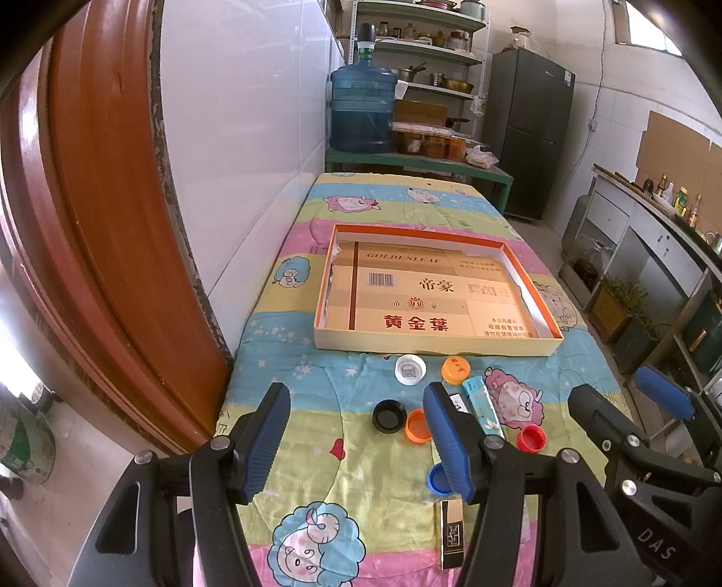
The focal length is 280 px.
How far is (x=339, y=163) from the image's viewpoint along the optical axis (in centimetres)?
102.8

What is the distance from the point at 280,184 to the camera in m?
0.408

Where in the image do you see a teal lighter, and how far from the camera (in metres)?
(485, 407), 0.234 metres

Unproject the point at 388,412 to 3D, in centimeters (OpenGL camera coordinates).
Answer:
(2.8, -8.7, -23.8)

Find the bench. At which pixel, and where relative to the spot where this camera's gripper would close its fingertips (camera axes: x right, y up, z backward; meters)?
(289,470), offset (-0.054, -0.090, -0.064)

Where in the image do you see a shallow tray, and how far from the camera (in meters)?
(433, 348), 0.279 meters

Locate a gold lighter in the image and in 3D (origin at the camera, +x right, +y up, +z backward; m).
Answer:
[451,533], at (0.070, -0.161, -0.149)

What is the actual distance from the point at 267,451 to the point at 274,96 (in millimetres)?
441

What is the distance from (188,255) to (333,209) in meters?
0.409

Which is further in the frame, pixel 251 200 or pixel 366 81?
pixel 366 81

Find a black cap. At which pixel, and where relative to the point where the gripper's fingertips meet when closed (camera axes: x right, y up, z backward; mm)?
(388, 416), offset (28, -56, -105)

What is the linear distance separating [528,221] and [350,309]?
2393mm

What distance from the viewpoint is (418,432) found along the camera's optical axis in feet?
0.729

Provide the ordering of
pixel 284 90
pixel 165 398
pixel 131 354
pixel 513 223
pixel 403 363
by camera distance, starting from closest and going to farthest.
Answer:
pixel 131 354
pixel 165 398
pixel 403 363
pixel 284 90
pixel 513 223

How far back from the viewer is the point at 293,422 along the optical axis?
0.227m

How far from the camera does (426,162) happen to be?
0.961 metres

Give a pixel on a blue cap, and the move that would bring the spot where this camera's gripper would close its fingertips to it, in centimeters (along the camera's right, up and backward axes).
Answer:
(437,480), offset (6.5, -9.9, -6.0)

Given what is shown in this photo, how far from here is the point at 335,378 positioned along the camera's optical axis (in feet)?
0.862

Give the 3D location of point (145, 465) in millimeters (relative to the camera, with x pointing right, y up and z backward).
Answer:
(-64, -45, -56)

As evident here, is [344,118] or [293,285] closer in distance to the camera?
[293,285]

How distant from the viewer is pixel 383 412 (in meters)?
0.238

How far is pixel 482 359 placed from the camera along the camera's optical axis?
282 mm

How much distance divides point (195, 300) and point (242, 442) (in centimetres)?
17.4
